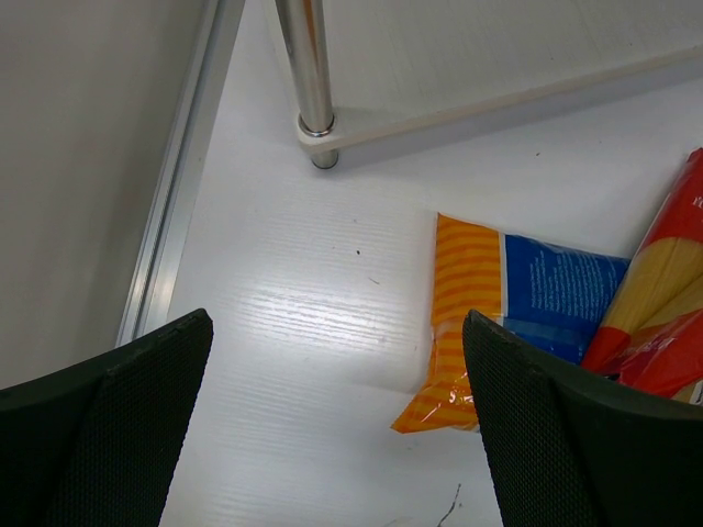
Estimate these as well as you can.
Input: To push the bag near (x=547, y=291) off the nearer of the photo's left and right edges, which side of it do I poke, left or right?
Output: left
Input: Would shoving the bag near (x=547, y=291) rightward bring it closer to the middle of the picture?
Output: no
